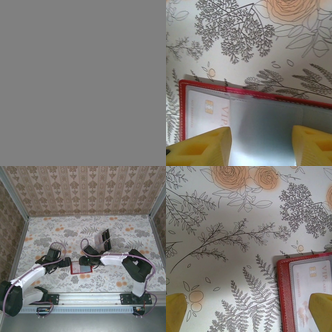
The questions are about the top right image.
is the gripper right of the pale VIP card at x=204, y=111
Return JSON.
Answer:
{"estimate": true}
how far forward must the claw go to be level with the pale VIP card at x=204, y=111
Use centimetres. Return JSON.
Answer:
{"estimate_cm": 3}
